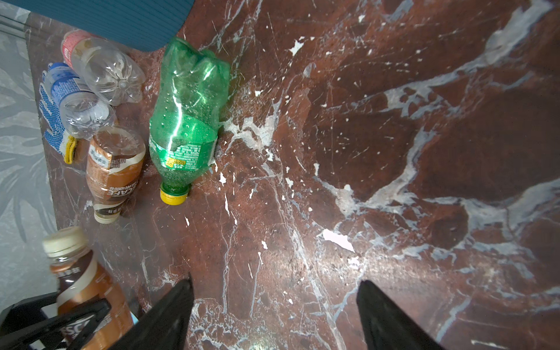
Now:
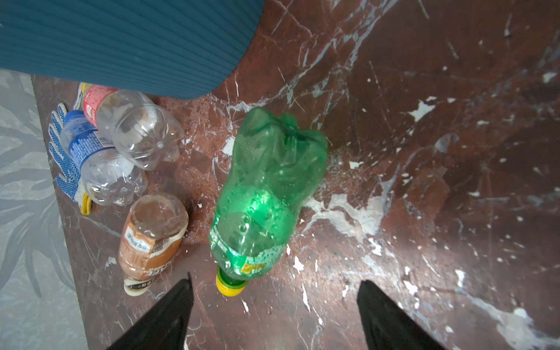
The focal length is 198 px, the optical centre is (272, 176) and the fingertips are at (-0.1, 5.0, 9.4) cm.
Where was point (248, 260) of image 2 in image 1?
[170, 154]
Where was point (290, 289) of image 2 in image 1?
[216, 200]
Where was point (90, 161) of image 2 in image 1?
[67, 98]
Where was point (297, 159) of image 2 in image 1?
[193, 68]
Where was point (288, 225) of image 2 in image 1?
[199, 127]
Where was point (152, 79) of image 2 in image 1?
[118, 25]
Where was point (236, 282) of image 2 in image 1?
[176, 191]
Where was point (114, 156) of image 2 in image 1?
[90, 99]
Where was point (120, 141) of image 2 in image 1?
[89, 76]
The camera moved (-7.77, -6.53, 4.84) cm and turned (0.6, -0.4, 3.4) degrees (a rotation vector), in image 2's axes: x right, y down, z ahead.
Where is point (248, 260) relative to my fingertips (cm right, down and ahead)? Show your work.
Match in image 1: (170, 154)
Lens distortion: small
Corrected for the turn = (170, 154) rotated by (-0.6, 0.4, -3.4) degrees = (171, 162)
Parallax in y = 162 - 260 = -98 px
Pixels from centre = 162 - 176 = -14 px
Depth = (focal length × move down - pixels from centre × move ahead) / parallax = (198 × (-6.53) - (-14) × 4.84) / (-98) = (-1292.94 - (-67.76)) / (-98) = -1225.18 / (-98) = 12.5 cm
Right of the camera ≈ -1.5 cm
Down from the camera ≈ 4.9 cm
From the fingertips = (right, down, depth) - fingertips = (-1.5, 4.9, 12.5) - (-0.1, 5.0, 9.4) = (-1.4, -0.1, 3.1) cm
Between the fingers? no
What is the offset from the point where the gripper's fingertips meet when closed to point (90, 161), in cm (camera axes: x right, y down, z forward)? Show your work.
Match in image 1: (67, 98)
Lens distortion: small, but non-square pixels can throw off triangulation
Estimated depth ≈ 23.3 cm
Right of the camera = (x - centre x) × depth / focal length = (90 - 272) × 23.3 / 198 = -21.4 cm
Down from the camera = (y - centre y) × depth / focal length = (161 - 176) × 23.3 / 198 = -1.8 cm
From the fingertips = (right, down, depth) - fingertips = (-21.4, -1.8, 23.3) - (-0.1, 5.0, 9.4) = (-21.3, -6.8, 13.9) cm
Between the fingers? no
